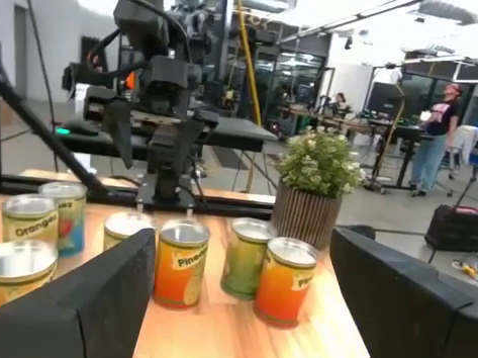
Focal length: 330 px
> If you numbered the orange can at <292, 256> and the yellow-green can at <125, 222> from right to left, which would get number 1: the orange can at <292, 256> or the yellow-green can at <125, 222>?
the orange can
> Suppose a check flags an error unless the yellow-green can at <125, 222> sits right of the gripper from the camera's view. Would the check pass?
no
